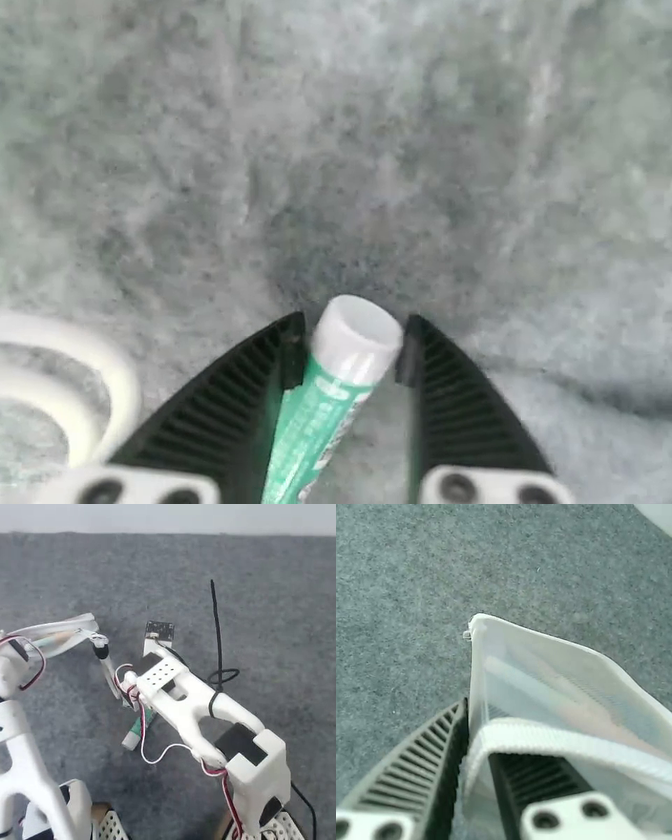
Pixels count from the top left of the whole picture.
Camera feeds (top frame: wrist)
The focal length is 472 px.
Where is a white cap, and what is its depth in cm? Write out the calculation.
Pixel: (346, 363)
Edges: (317, 322), (395, 360)
Apparent span = sqrt((395 - 317)^2 + (360 - 322)^2) = 87 px
Physical span ≈ 2.2 cm
Depth = focal length * physical span / apparent span = 472 * 2.2 / 87 = 11.9 cm
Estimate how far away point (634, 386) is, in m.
0.130
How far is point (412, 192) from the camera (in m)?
0.115
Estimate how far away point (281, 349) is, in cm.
11.7
